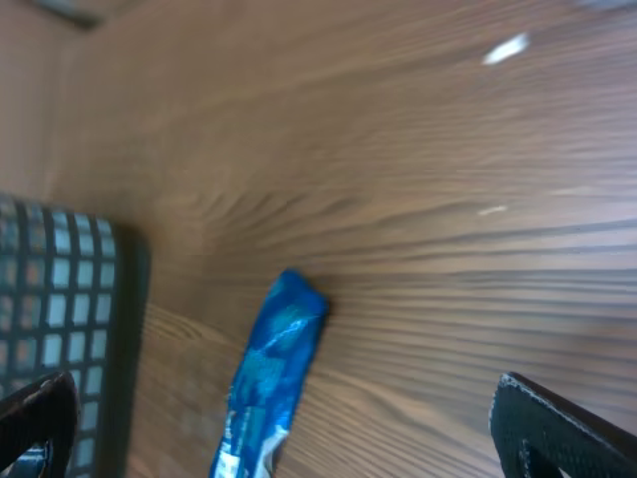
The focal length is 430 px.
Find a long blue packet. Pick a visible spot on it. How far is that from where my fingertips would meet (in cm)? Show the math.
Where the fingertips would meet: pixel (281, 395), depth ≈ 9.5 cm
Long blue packet: pixel (264, 396), depth ≈ 30.4 cm
Forward = object depth − fingertip depth = 30.4 − 9.5 = 20.9 cm
Right of the fingertips ≈ -1.3 cm
Down from the fingertips ≈ 7.8 cm
Total distance = √(forward² + right² + down²) = √(20.9² + (-1.3)² + 7.8²) = 22.3 cm
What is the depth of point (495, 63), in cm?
24.1
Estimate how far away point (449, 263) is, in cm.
24.9
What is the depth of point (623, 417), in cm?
18.9
